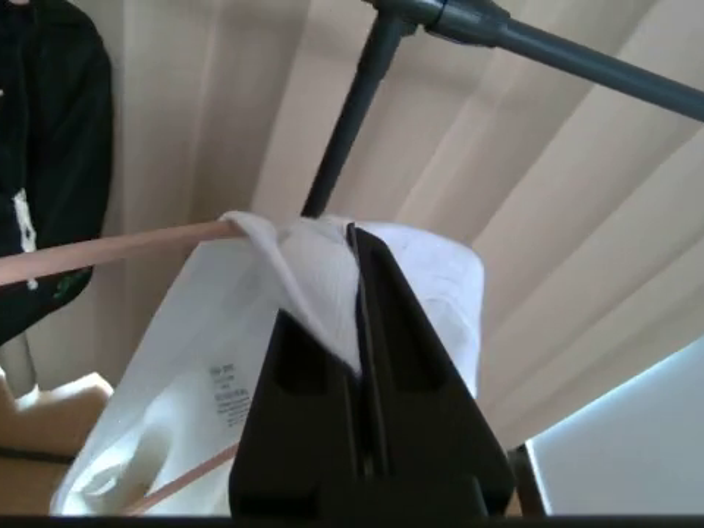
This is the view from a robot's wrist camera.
Relative to the camera, is the point at column 430, row 217 farther off than the point at column 165, row 75? True or false?
True.

Which sits in front relative to the camera, the point at column 583, row 100 or the point at column 223, row 31?
The point at column 223, row 31 is the nearer one.

What's the z-distance of the point at column 5, row 52 from the camera?
Close to 41.8 cm.

I need to know which of the point at column 9, row 135 and the point at column 474, row 209 is farther from the camera.
The point at column 474, row 209, I'd say.

What is the distance between the point at column 5, row 52 and the point at column 430, row 217, measured point to point?
roughly 63.2 cm

